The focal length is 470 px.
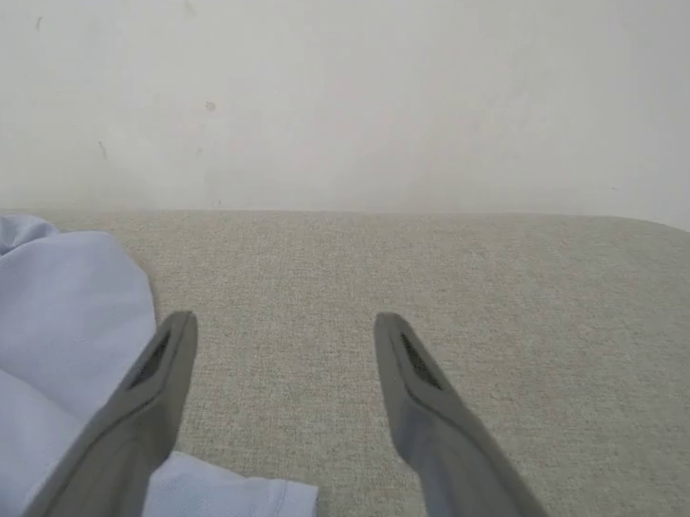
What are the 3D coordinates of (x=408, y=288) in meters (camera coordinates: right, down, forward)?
(0.038, 0.019, 0.295)

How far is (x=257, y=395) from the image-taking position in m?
0.215

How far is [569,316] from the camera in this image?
0.288 metres

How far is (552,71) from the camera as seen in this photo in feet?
1.467

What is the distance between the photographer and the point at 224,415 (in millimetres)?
204

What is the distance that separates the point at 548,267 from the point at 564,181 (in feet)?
0.742

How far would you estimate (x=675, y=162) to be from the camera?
1.677 ft

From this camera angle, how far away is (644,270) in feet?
1.124

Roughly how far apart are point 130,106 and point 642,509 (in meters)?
0.488

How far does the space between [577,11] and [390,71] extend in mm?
159

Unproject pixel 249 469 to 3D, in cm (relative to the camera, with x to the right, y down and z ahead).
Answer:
(-3.9, 8.6, 18.6)

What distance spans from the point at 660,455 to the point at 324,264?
0.196 m

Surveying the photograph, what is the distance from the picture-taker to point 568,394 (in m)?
0.237

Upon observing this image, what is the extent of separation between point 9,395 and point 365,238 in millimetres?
242

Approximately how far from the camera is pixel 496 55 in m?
0.436

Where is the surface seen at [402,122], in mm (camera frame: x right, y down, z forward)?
(55, -134, 473)

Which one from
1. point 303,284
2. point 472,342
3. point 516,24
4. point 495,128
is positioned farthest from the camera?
point 495,128

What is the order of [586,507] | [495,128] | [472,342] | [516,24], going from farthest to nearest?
[495,128], [516,24], [472,342], [586,507]

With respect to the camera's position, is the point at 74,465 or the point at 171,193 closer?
the point at 74,465

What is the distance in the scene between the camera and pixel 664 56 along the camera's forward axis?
442 millimetres

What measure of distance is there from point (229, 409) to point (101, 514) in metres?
0.152

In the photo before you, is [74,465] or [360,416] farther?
[360,416]
